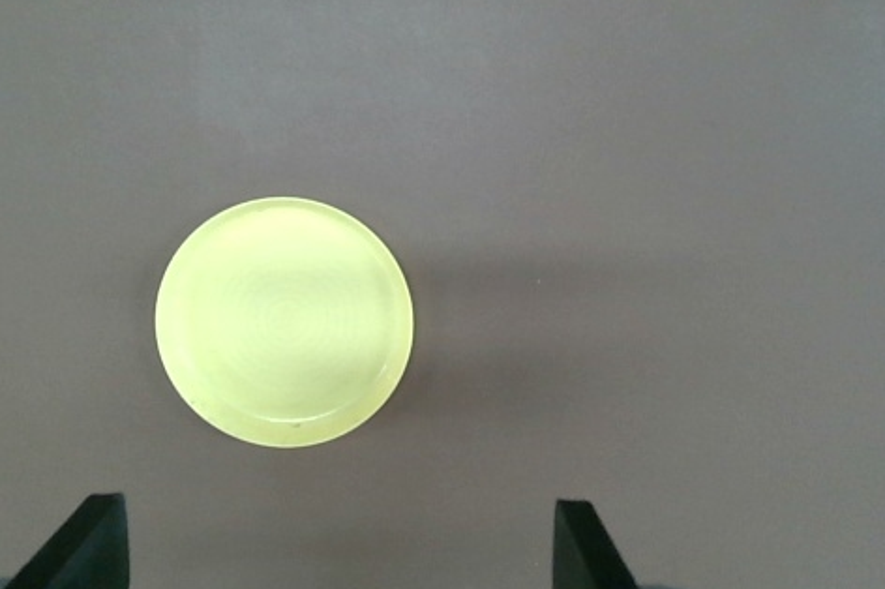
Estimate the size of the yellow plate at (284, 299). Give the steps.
True size ~ 18.5 cm
Edges: (156, 321), (411, 321)
Apparent size = 411 - 156 = 255 px
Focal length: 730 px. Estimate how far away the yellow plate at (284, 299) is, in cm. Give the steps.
Distance from the camera = focal length * true size / apparent size = 730 * 18.5 / 255 = 53.0 cm
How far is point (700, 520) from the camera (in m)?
0.572
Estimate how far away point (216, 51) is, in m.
0.511
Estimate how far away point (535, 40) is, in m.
0.516
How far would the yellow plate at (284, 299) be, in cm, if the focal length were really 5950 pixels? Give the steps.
Distance from the camera = focal length * true size / apparent size = 5950 * 18.5 / 255 = 431.7 cm
